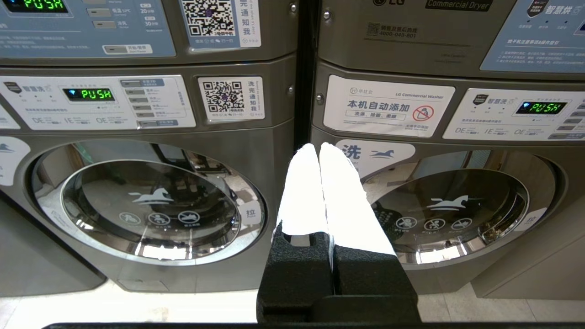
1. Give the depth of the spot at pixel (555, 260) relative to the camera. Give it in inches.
Estimated at 38.0 inches.
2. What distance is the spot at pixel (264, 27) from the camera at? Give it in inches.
It's 16.3 inches away.
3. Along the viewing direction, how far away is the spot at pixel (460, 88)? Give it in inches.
Close to 17.8 inches.
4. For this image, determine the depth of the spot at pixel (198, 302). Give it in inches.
It's about 46.2 inches away.
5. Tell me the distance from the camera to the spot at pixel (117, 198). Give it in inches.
Maybe 28.1 inches.
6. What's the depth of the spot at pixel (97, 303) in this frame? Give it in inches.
I'd estimate 45.7 inches.
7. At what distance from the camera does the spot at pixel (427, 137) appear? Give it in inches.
21.0 inches from the camera.
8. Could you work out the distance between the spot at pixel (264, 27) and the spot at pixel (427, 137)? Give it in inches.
Roughly 13.1 inches in a straight line.
